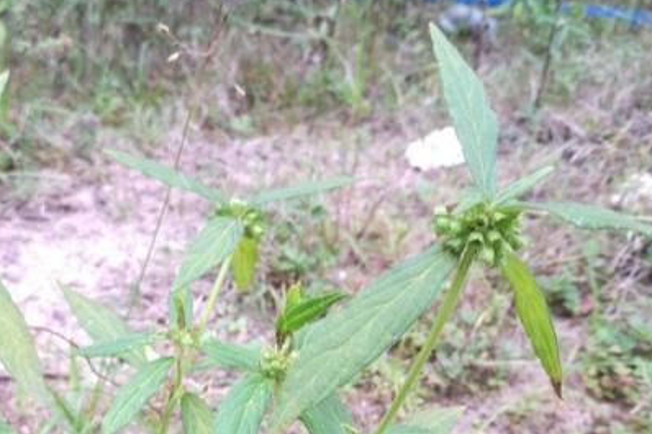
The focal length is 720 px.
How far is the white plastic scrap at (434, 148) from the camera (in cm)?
61.8
